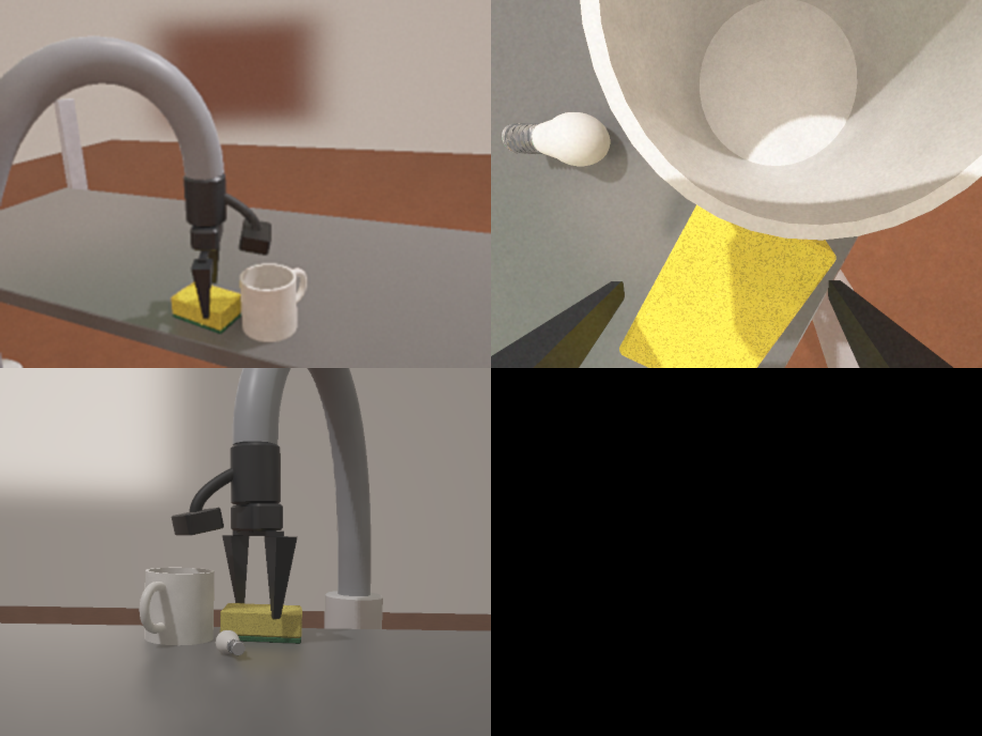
### What's the camera depth reading for the mug @ (828, 60)? Round it.
10 cm

### Estimate depth: the bulb @ (561, 138). Round it.
10 cm

### how far between the bulb @ (561, 138) and the mug @ (828, 60)
Round it.
12 cm

### How far back from the lens is the sponge @ (723, 303)? Round it.
10 cm

### In this picture, how far from the camera is the surface at (778, 0)? Round it.
10 cm

### Which lies at a shorter distance from the camera: the surface at (498, 305) or the surface at (564, 41)?
the surface at (564, 41)

### I'd like to know which is nearer the camera: the surface at (510, 340) or the surface at (935, 261).
the surface at (510, 340)

